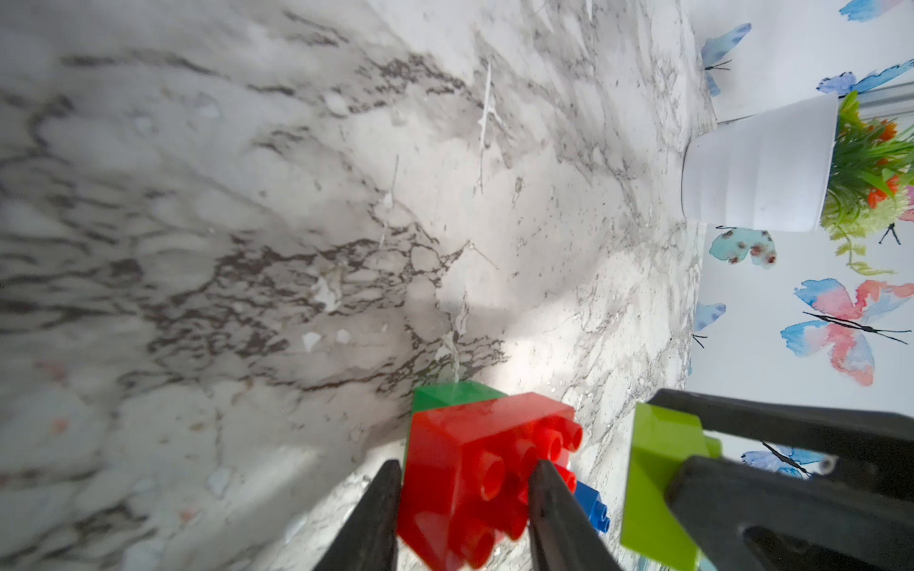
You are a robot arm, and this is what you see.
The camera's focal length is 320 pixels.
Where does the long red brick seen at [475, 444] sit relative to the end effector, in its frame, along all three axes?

right 0.3 cm, up 2.3 cm and back 1.0 cm

